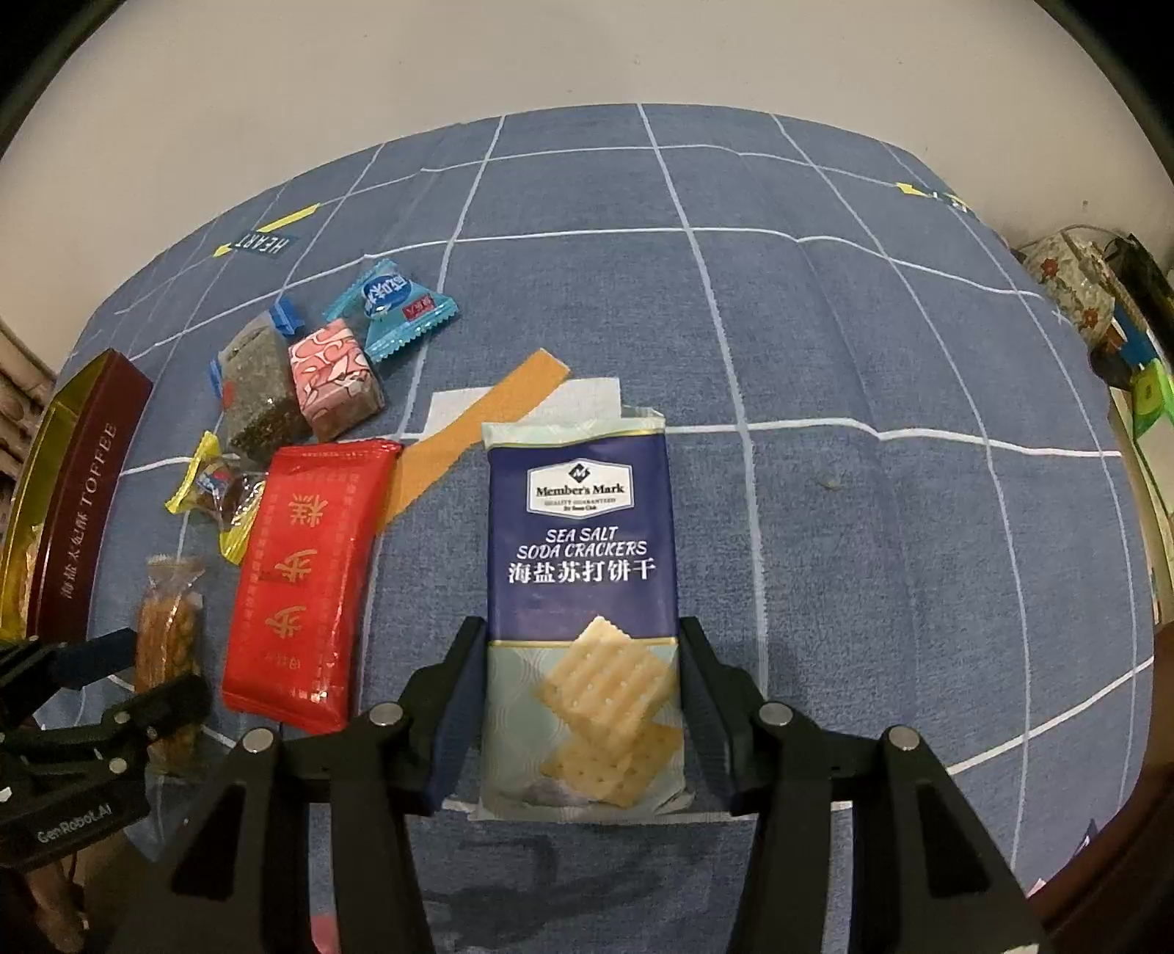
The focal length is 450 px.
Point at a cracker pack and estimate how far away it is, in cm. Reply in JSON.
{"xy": [585, 740], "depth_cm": 10.2}
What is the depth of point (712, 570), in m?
0.13
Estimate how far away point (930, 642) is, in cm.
11.2
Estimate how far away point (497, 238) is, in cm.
20.8
